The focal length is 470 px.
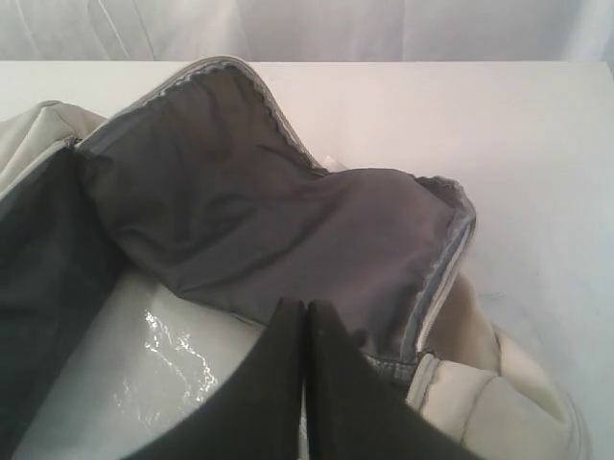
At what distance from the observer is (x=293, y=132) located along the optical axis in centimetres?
50.8

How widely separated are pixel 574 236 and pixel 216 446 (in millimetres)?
516

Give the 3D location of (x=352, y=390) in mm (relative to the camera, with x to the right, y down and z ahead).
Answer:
(8, 29, 77)

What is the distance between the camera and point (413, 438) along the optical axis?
0.064 metres

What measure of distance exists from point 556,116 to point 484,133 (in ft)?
0.311

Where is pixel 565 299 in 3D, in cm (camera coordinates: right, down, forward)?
(24.5, 8.4, 45.0)

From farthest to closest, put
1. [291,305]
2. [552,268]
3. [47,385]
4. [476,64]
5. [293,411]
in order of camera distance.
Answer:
1. [476,64]
2. [552,268]
3. [47,385]
4. [291,305]
5. [293,411]

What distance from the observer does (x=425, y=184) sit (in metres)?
0.407

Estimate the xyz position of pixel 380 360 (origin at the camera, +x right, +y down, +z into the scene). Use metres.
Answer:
(0.046, 0.092, 0.291)

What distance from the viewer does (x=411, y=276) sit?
0.320 m

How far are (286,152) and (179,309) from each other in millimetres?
199

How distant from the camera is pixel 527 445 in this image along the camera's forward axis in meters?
0.229

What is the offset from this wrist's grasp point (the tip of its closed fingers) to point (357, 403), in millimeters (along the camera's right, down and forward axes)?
(9, -2, -47)

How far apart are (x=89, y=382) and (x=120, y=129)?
0.192 meters

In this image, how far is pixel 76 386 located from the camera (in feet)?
1.171

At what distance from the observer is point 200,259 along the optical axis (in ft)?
1.252

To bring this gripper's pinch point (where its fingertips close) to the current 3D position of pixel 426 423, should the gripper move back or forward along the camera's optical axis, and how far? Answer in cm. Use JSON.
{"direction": "back", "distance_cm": 5.0}

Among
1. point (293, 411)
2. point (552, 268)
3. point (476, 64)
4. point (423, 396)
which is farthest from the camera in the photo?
point (476, 64)

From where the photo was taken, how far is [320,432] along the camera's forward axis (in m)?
0.072

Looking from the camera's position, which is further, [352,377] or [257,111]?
[257,111]

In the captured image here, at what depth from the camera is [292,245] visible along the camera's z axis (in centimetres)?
37.9

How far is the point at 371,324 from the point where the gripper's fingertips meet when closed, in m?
0.193

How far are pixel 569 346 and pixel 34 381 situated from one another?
1.412ft

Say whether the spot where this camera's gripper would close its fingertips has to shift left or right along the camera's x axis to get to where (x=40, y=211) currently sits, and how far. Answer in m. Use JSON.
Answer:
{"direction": "left", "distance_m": 0.184}

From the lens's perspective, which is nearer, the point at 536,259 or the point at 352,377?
the point at 352,377

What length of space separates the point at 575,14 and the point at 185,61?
581 mm
